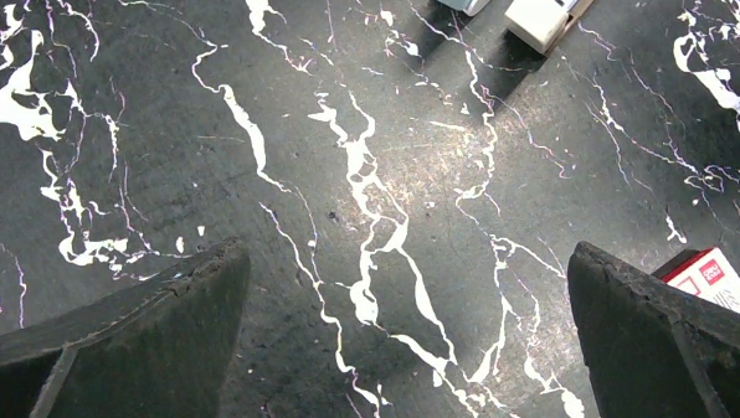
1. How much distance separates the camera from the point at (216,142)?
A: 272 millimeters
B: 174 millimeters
A
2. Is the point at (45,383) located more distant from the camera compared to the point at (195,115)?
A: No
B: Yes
A
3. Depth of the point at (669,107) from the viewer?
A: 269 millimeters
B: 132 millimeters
A
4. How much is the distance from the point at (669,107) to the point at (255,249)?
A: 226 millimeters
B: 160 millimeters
A
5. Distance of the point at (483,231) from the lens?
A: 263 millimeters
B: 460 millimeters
A
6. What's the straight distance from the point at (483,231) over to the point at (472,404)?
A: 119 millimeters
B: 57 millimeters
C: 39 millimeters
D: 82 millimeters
D
